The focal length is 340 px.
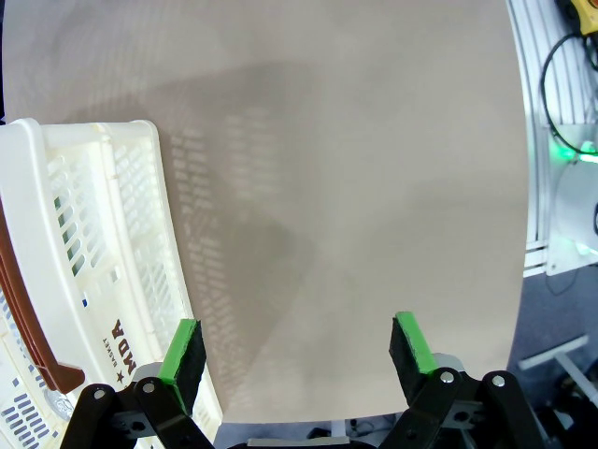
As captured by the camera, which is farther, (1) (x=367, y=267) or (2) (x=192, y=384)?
(1) (x=367, y=267)

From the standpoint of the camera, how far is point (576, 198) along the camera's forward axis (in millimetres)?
402

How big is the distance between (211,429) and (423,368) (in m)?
0.357

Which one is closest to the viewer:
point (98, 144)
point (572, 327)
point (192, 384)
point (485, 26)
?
point (192, 384)

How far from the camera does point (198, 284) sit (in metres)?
0.344

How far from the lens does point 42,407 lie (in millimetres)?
322

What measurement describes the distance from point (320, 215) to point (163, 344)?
0.188m

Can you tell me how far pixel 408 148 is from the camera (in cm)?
29.2

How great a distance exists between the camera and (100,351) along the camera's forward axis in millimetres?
187

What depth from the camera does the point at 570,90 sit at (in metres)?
0.371

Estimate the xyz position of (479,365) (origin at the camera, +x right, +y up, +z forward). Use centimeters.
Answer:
(22.6, -16.7, 35.6)

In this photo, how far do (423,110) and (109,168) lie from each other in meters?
0.267

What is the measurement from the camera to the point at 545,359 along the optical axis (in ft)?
4.436

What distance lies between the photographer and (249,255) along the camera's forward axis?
13.02 inches

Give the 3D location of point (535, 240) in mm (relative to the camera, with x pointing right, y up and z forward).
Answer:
(370, -16, 436)

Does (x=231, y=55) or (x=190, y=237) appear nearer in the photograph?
(x=231, y=55)

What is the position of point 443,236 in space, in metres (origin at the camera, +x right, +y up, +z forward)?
(0.143, -0.006, 0.313)

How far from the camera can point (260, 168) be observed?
306 mm

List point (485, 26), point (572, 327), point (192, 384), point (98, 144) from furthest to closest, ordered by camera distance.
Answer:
point (572, 327)
point (485, 26)
point (98, 144)
point (192, 384)

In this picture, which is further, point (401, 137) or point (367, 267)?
point (367, 267)

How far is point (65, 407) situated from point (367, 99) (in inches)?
16.42

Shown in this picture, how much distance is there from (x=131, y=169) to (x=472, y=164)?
307 mm

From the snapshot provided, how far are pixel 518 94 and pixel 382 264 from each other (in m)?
0.223
